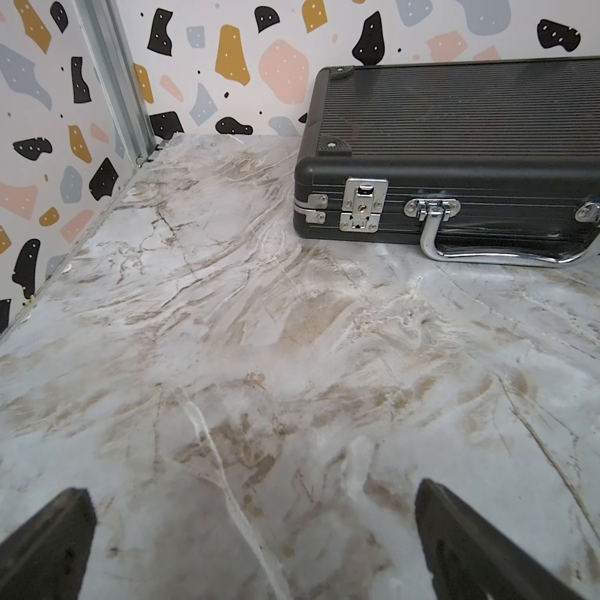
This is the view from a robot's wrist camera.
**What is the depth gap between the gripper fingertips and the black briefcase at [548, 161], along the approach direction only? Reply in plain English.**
Looking down the gripper's axis, the fingertips are behind the black briefcase at [548, 161] by 0.165 metres.

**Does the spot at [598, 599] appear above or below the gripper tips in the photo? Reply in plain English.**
The spot at [598, 599] appears below the gripper tips in the photo.

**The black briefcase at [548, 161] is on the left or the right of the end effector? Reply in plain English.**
To grasp the black briefcase at [548, 161], the jaws have to slide right.

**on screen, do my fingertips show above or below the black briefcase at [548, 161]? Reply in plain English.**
The fingertips appear below the black briefcase at [548, 161] in the photo.

